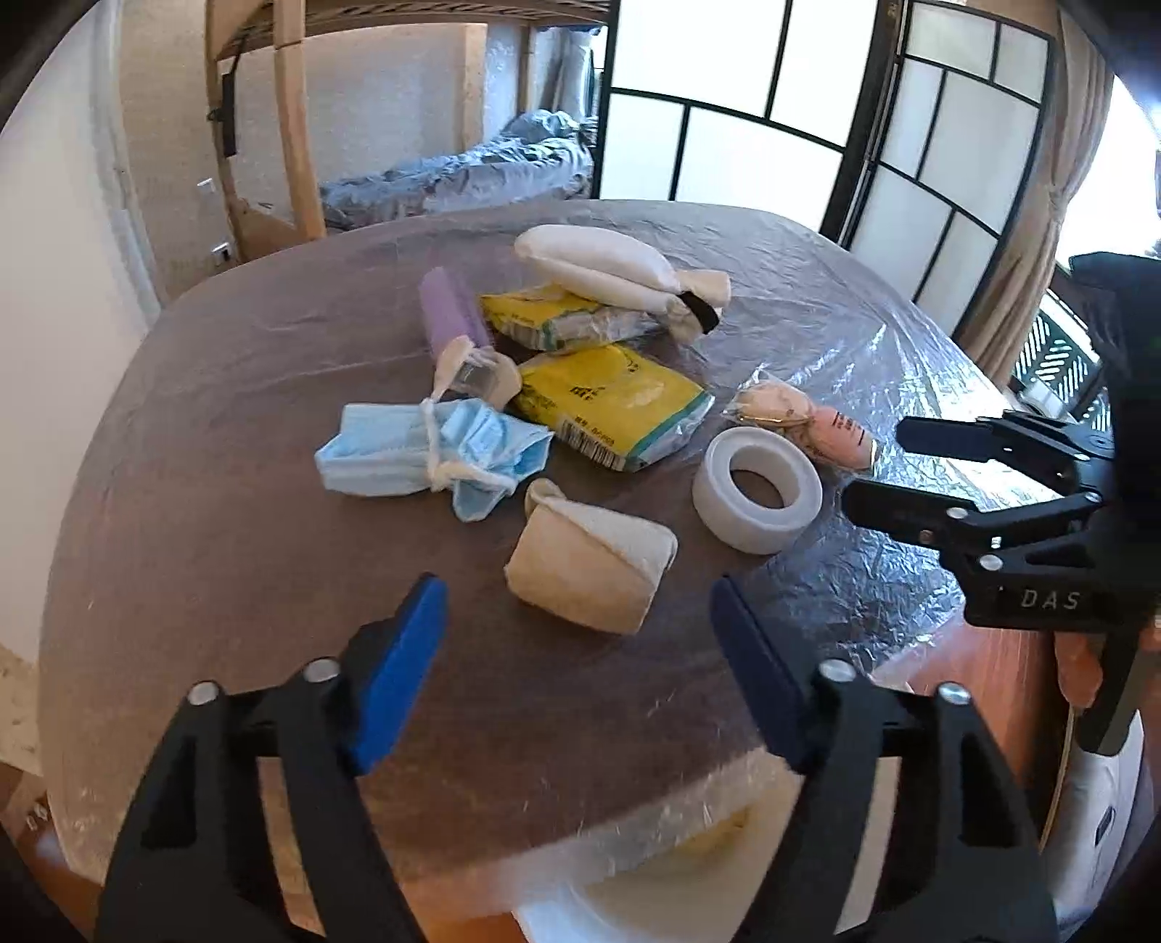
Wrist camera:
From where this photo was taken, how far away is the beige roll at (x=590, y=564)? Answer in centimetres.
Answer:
11.3 cm
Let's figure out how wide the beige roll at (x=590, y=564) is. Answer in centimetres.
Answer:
3.8 cm
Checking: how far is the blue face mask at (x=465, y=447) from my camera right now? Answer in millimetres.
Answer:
131 mm
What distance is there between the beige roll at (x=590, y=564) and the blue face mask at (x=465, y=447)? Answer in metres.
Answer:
0.051 m
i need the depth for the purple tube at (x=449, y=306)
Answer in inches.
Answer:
7.4 in
